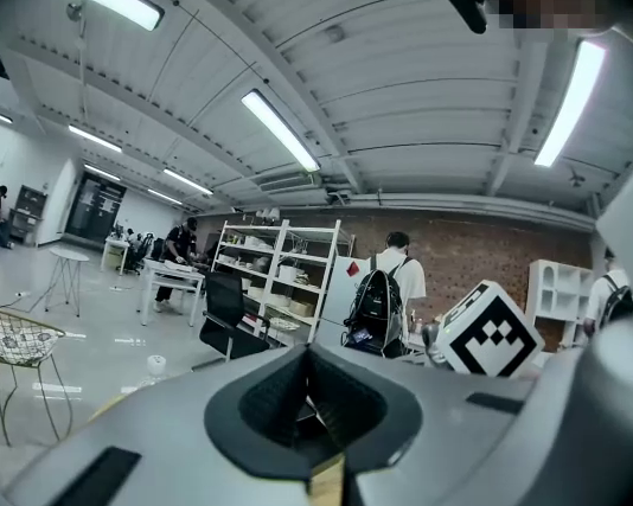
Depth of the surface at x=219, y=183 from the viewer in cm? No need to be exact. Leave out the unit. 397
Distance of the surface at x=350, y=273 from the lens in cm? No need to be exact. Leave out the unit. 224
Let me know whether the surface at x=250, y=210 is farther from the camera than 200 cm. yes
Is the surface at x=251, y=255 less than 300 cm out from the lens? no
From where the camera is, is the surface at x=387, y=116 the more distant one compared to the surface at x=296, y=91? yes
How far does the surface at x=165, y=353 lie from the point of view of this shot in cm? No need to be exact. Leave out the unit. 133
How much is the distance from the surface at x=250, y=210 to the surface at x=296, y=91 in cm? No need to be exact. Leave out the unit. 350
